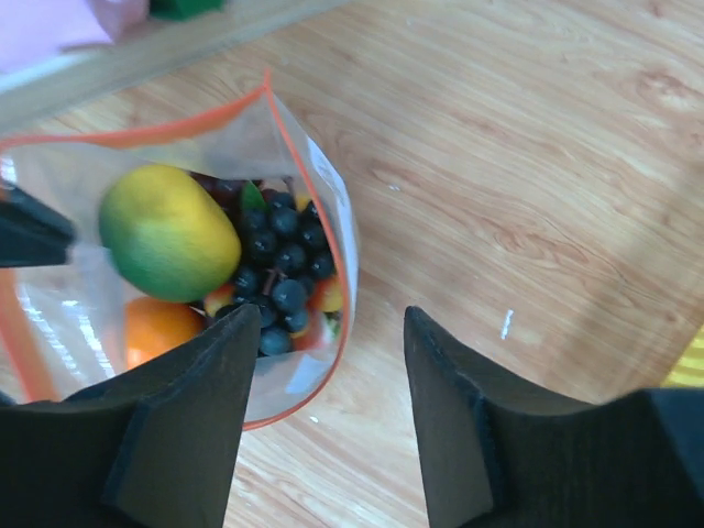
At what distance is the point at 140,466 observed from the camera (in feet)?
0.214

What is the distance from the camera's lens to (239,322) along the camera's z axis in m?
0.125

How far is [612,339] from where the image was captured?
1.176 ft

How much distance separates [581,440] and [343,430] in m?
0.351

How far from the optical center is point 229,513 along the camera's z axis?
0.370m

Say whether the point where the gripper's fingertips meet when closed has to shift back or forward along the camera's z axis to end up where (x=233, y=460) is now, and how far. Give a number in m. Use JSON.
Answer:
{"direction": "back", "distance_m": 0.030}

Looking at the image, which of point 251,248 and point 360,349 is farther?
point 360,349

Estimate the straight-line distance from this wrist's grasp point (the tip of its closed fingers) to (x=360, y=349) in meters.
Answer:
0.235

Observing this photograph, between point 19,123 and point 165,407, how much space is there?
484 mm

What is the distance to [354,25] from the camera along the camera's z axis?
408 mm

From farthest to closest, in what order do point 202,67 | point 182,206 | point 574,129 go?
point 202,67
point 574,129
point 182,206

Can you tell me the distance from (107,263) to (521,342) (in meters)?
0.317

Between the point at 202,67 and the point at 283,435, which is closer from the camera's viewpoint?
the point at 283,435

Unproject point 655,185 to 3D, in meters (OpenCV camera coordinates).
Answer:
(0.267, -0.066, 0.369)

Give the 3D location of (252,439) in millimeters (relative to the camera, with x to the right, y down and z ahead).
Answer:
(-85, 157, 374)

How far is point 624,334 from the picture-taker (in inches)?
14.09

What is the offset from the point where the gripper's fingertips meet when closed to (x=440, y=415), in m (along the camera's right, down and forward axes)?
(0.027, 0.014, -0.055)

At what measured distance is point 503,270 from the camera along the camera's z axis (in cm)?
37.3

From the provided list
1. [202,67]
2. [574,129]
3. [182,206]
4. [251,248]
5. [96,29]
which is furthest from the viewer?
[202,67]

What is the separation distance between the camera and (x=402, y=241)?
383mm

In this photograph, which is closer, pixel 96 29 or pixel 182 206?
pixel 182 206

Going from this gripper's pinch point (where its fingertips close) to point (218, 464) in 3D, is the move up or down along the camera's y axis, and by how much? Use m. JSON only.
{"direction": "down", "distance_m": 0.030}

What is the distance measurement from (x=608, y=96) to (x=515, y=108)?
8.3 cm

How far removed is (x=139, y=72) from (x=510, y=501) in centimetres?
46.8

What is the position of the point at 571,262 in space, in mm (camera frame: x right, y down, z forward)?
(193, 1, 368)

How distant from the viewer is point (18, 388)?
0.399 m
